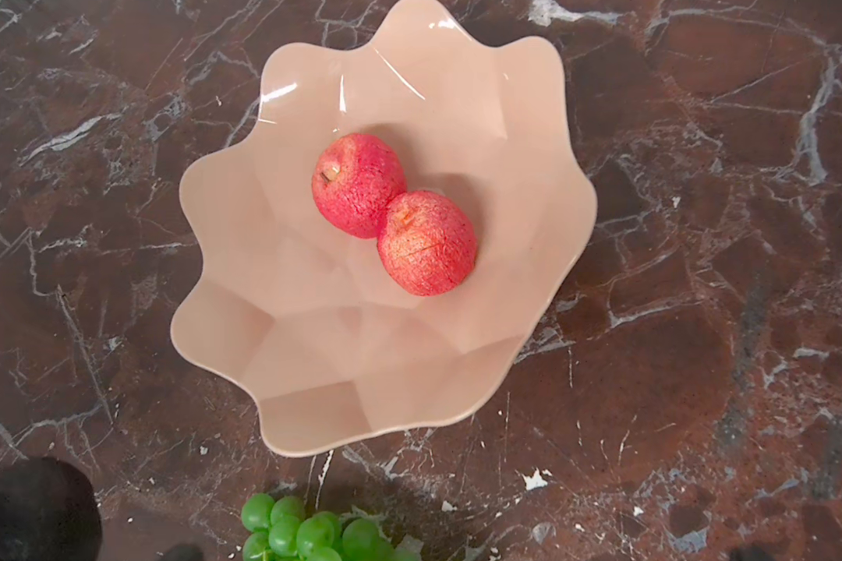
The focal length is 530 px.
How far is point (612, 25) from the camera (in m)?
0.357
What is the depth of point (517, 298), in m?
0.273
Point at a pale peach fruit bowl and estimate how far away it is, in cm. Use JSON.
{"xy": [347, 365], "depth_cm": 31.3}
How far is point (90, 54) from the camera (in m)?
0.538
